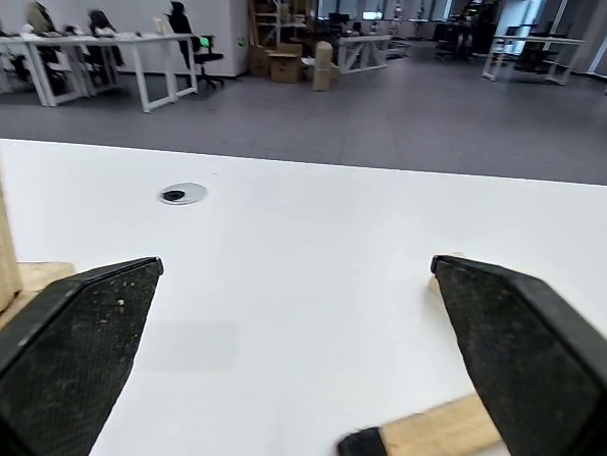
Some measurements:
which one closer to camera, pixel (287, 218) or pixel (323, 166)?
pixel (287, 218)
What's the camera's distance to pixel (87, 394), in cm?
6.2
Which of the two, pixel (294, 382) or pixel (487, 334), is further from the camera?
pixel (294, 382)
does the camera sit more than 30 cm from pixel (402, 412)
nope
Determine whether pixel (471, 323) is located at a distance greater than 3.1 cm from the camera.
yep
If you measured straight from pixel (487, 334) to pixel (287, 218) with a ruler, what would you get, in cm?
28.8
